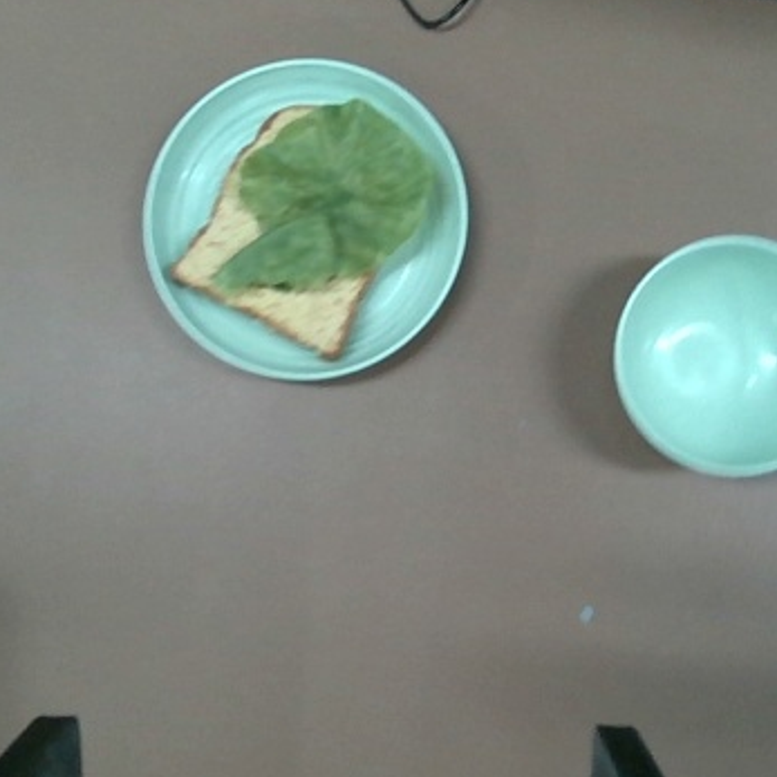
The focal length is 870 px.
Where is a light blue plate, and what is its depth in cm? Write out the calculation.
Position in the image: (218, 126)
Edges: (144, 219), (466, 219)
Size in pixels = 466 - 144 = 322 px
True size ≈ 20.0 cm
Distance = focal length * true size / size in pixels = 870 * 20.0 / 322 = 54.0 cm
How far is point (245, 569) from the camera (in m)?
0.55
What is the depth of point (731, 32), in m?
0.55
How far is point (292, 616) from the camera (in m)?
0.55
